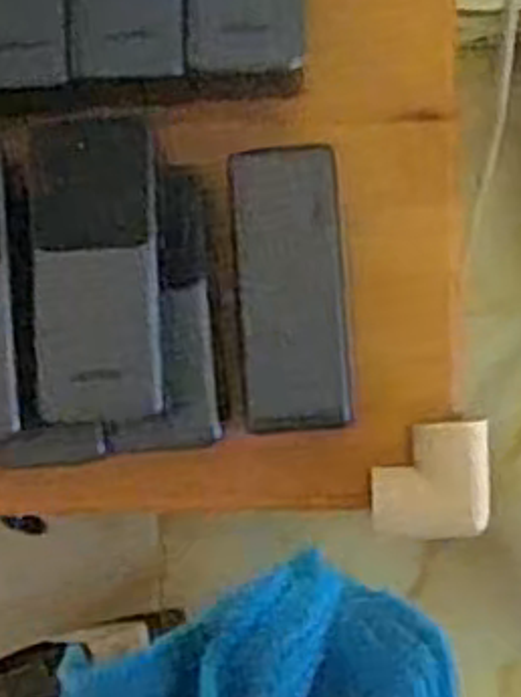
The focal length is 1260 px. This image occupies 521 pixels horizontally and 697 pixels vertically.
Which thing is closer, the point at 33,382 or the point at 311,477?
the point at 33,382

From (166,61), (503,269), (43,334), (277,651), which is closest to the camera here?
(277,651)

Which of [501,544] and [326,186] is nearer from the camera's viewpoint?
[326,186]

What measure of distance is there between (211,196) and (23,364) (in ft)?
0.395

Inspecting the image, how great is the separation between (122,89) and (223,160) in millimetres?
60

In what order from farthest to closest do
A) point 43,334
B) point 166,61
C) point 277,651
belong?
point 166,61 → point 43,334 → point 277,651

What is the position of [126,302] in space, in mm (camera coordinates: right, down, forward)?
(-58, -20, 544)

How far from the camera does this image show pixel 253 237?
58.9 cm

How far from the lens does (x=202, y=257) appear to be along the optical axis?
58.9cm

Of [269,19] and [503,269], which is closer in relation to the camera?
[269,19]

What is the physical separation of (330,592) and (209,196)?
0.295m

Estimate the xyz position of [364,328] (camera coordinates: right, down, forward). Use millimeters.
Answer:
(51, -10, 622)

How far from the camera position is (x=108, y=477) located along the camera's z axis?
24.79 inches

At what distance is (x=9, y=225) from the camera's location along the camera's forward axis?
54.3 cm

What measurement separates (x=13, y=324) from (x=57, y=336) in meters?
0.020

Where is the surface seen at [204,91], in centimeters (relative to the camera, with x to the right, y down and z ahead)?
(-2.7, -12.2, 60.6)

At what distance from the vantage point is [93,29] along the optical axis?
59.7 cm

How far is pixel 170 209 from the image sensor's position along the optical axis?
1.919 feet

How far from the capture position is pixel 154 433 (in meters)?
0.585

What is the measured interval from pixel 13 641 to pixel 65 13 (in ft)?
2.132

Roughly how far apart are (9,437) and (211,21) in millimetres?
218

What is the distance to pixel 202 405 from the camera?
1.918ft

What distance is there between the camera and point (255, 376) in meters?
0.584
